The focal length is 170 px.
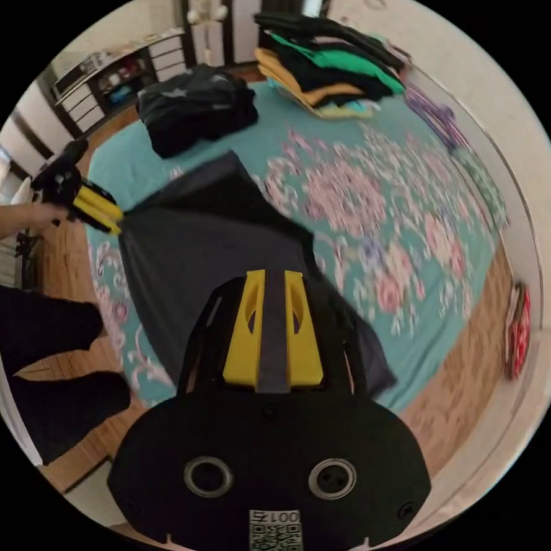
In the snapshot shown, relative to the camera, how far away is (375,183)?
469 mm

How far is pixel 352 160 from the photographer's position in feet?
1.561

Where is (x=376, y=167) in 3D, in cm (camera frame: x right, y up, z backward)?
(36.2, 38.3, -48.9)

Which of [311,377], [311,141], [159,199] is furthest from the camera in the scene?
[311,141]

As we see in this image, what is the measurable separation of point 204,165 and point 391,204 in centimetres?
57.6

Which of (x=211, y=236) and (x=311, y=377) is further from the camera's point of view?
(x=211, y=236)

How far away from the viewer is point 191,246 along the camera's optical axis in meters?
0.351

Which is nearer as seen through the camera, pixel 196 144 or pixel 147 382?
pixel 147 382

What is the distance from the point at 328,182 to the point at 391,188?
0.833ft

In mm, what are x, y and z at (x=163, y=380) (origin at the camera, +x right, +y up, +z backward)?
(-241, -228, -290)

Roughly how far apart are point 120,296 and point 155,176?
13.57 inches

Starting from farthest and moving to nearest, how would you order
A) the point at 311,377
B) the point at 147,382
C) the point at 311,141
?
the point at 311,141, the point at 147,382, the point at 311,377

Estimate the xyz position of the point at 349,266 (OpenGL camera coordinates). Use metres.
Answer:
(0.179, 0.021, -0.398)

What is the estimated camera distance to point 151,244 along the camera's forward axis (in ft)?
1.103

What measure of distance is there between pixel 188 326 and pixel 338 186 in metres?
0.518

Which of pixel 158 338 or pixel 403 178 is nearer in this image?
pixel 158 338

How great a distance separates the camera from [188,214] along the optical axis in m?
0.364

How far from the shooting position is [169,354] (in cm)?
30.5

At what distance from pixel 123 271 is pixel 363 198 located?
67.0cm

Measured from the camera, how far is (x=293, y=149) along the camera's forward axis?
0.447 meters

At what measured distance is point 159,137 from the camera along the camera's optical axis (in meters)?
0.298

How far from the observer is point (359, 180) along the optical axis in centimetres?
45.9

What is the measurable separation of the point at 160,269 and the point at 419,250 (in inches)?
28.64
